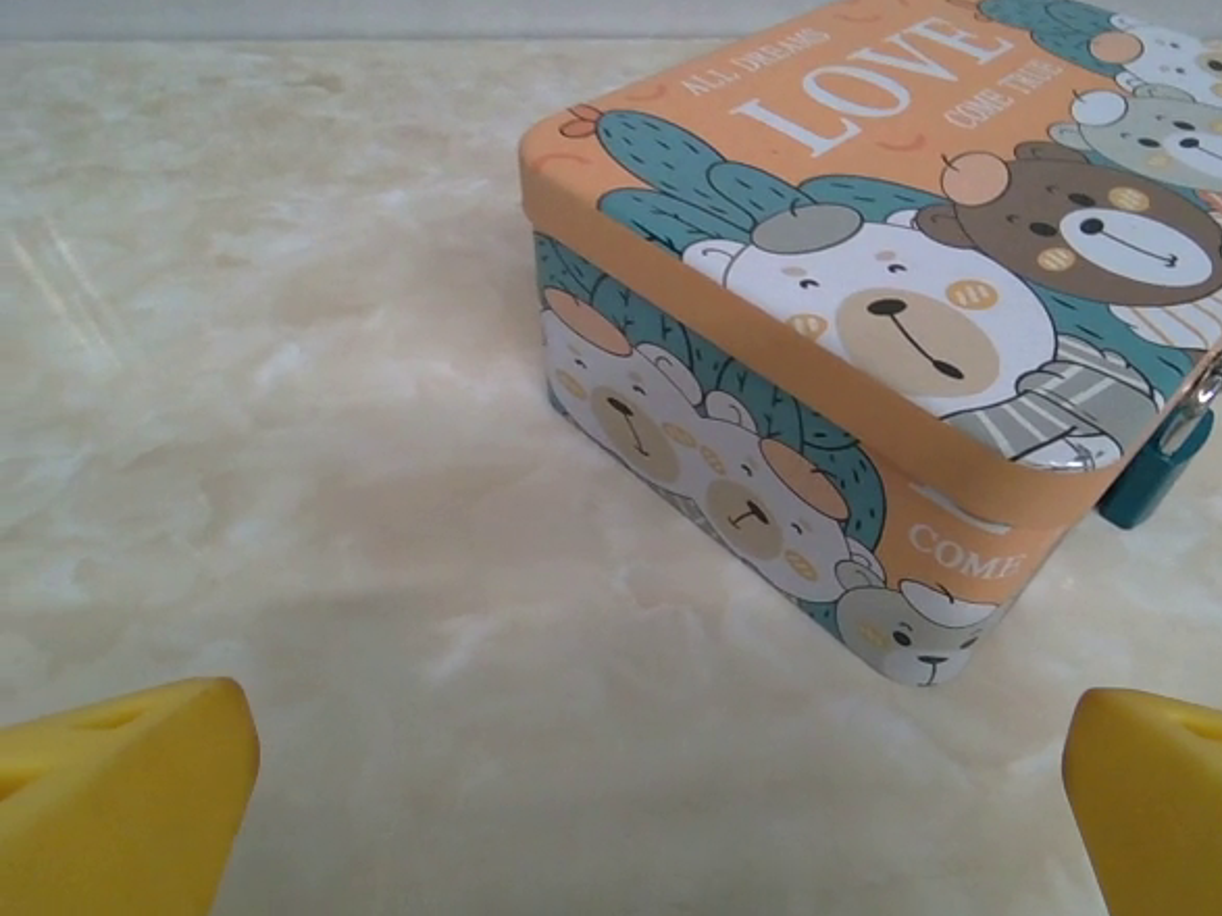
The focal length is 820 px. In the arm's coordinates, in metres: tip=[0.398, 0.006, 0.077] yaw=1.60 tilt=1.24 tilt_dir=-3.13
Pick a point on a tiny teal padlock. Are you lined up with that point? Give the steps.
Tiny teal padlock: at (1156, 469)
Where the gripper would land if lowered vertically: (637, 897)
Offset right in the image: about 0.113 m
Offset up in the image: about 0.081 m
Image right, in the arm's axes = (cos(yaw), sin(yaw)) = (cos(1.60), sin(1.60)) = (-0.029, 1.000)
Image up, in the arm's axes = (-sin(yaw), cos(yaw)) = (-1.000, -0.029)
Move = offset right * image right + offset up * image up = 0.113 * (-0.029, 1.000) + 0.081 * (-1.000, -0.029) = (-0.084, 0.111) m
New position = tip + move = (0.398, 0.006) + (-0.084, 0.111) = (0.314, 0.117) m
Length of the move = sqrt((-0.084)^2 + 0.111^2) = 0.139 m
Lined up (within 0.02 m)? 0.139 >= 0.02, so no
